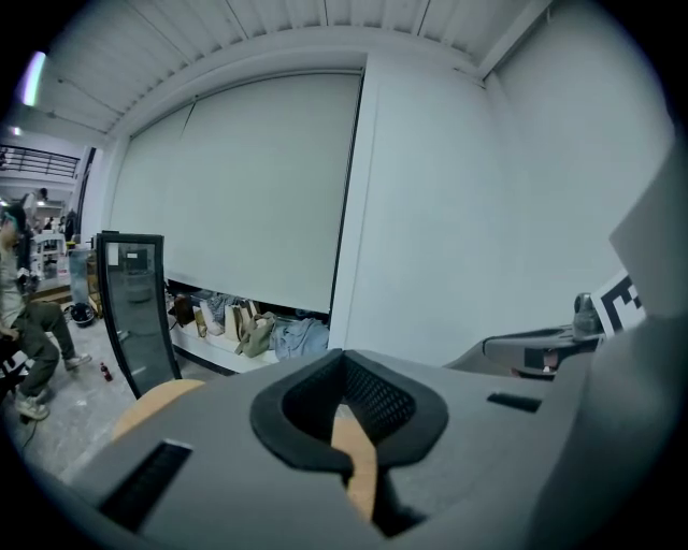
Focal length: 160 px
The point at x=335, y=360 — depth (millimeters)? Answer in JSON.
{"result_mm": 94}
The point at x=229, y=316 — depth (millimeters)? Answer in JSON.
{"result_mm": 899}
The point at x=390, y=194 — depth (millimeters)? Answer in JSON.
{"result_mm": 804}
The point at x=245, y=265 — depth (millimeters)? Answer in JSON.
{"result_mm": 1044}
